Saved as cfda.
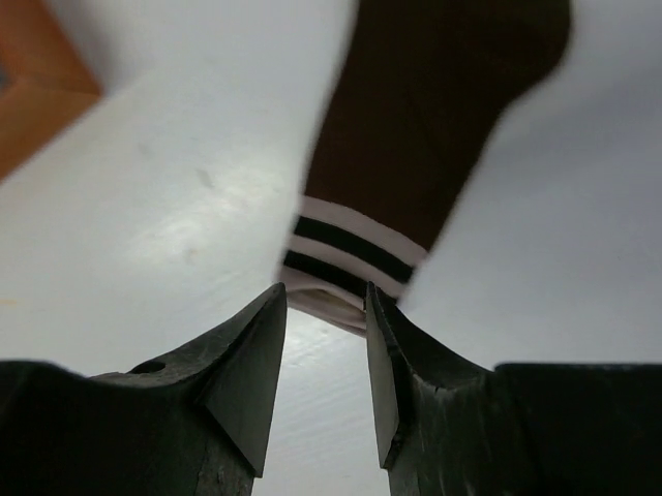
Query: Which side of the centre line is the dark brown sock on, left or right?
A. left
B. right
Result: B. right
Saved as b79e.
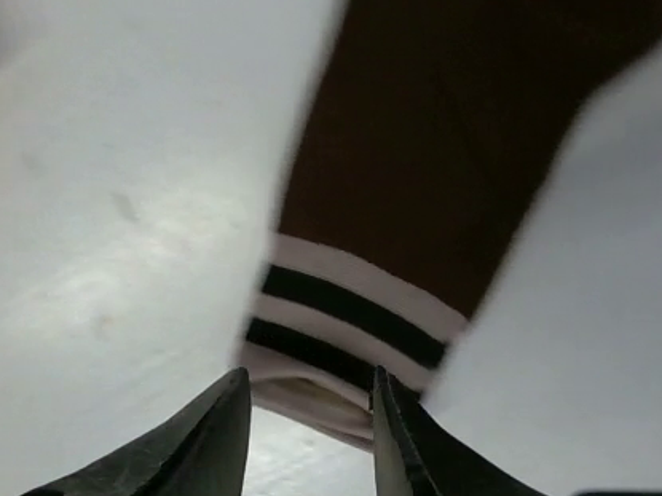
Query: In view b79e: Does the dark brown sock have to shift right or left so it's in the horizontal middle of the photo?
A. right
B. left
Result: B. left
